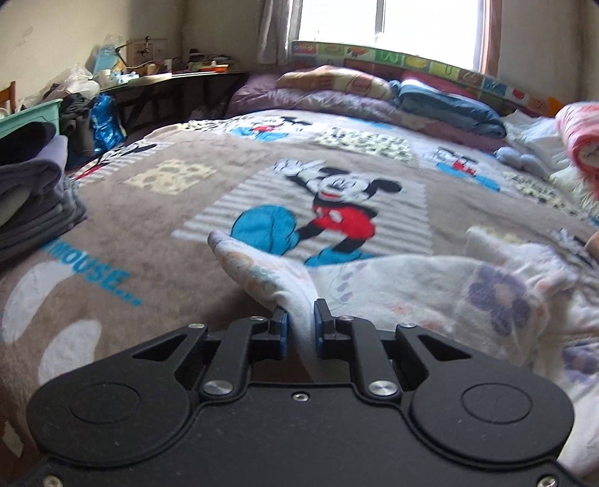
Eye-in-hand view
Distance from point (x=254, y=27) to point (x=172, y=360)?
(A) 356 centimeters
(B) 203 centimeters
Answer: B
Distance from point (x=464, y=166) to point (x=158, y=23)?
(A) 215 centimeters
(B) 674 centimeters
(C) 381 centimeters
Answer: A
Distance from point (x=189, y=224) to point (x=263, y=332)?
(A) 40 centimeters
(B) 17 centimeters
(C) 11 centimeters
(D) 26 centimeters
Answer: D
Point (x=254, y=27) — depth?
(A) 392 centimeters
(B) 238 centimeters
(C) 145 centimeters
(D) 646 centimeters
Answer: C
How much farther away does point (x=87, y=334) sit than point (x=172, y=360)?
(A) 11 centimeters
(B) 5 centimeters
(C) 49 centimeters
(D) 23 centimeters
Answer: A
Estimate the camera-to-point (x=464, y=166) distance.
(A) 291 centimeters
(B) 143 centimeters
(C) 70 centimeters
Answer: C
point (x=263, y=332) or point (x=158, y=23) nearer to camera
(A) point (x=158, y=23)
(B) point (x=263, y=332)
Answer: B
